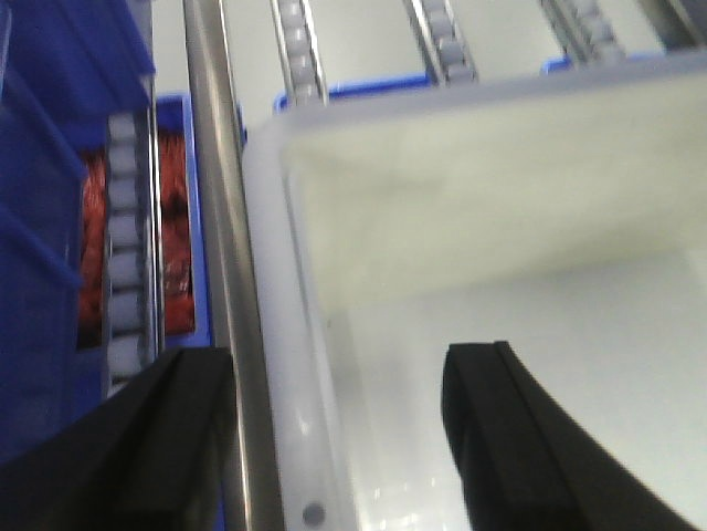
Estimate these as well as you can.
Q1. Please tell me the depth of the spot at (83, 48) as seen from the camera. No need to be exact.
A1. 41 centimetres

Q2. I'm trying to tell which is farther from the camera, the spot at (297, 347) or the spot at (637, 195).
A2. the spot at (637, 195)

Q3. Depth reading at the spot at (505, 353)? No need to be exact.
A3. 11 centimetres

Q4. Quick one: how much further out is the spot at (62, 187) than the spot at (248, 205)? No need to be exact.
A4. 23 centimetres

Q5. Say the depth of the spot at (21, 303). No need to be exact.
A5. 34 centimetres

